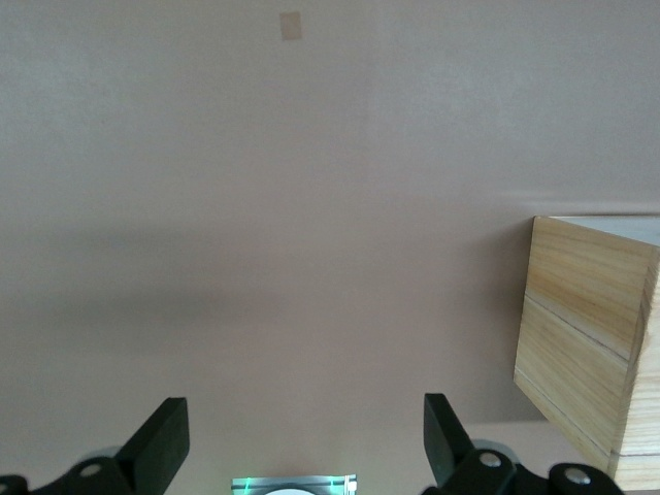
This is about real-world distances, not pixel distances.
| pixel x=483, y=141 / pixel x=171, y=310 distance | 47.2 cm |
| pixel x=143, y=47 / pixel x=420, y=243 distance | 41.8 cm |
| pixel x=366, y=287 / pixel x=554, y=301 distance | 23.9 cm |
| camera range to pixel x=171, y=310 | 54.5 cm |
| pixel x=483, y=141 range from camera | 51.6 cm |
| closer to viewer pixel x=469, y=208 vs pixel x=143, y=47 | pixel x=143, y=47 |
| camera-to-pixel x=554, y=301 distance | 50.1 cm |
